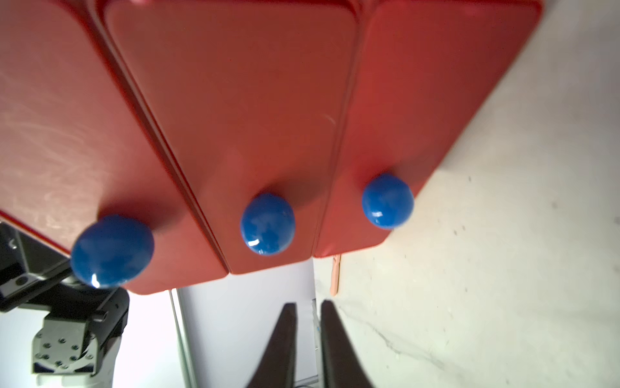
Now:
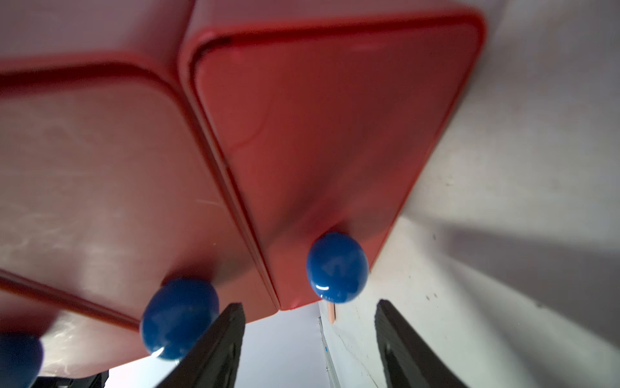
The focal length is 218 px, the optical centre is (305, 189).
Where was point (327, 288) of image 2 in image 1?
[381, 215]
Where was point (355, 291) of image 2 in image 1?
[403, 218]
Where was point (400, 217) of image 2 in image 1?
[435, 170]
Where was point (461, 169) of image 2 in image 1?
[501, 118]
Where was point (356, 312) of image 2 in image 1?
[370, 274]
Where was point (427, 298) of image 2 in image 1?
[454, 232]
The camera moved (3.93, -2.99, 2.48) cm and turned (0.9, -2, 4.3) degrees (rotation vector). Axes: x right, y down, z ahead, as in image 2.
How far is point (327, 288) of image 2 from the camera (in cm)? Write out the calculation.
Match in image 1: (381, 215)
Lens distortion: small, but non-square pixels can throw off triangulation
Estimated depth ≈ 9.7 cm
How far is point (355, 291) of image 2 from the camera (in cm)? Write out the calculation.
Match in image 1: (403, 218)
Lens distortion: small, but non-square pixels can throw off triangulation
Estimated depth ≈ 9.8 cm
